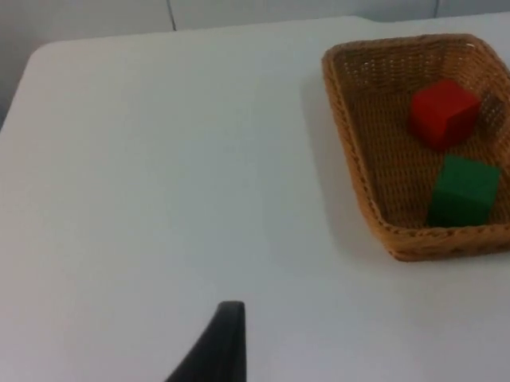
Q: Right or left: which direction should I push the green cube at <464, 191> to widen its gap from the photo's centre line?
A: Right.
Q: If you scatter-plot the objects' pixel coordinates on matplotlib's default y-up axes without inverting them, which of the red cube at <445, 109> or the green cube at <464, 191> is plotted higher?
A: The green cube.
